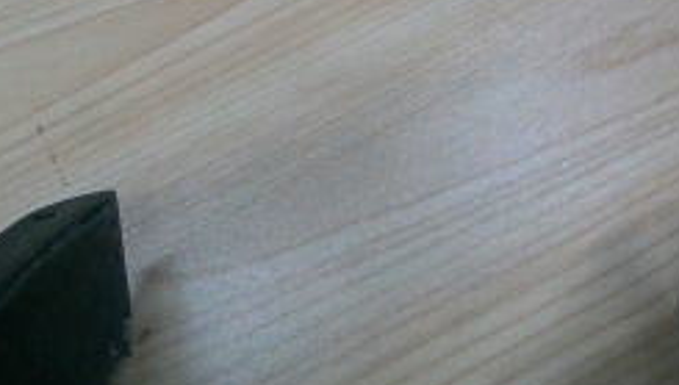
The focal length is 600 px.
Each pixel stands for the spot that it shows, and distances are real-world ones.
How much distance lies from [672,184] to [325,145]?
0.212ft

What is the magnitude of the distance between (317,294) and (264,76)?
4.6 centimetres

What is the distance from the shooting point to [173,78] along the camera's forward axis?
0.395ft

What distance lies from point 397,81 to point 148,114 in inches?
1.93

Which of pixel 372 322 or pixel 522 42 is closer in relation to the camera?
pixel 372 322

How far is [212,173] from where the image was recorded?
0.367 feet

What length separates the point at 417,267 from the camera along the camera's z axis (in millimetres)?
104

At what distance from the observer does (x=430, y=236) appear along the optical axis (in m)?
0.106

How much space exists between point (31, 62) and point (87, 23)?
0.045 feet

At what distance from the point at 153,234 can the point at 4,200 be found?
2.9cm

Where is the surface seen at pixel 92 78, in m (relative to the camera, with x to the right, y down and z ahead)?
(-0.049, -0.023, 0.121)

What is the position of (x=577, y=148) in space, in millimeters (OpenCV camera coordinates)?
(45, -8, 113)

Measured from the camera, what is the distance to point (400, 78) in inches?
4.71

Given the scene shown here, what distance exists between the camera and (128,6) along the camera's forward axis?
0.420ft

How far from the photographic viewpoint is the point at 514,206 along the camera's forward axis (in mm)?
108

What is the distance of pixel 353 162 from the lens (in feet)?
0.369

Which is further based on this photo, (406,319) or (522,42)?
(522,42)

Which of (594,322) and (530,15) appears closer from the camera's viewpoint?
(594,322)

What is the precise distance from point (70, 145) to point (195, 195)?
0.088ft

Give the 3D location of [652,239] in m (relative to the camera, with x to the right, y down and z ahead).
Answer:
(0.056, 0.008, 0.105)

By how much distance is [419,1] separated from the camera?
0.128 metres
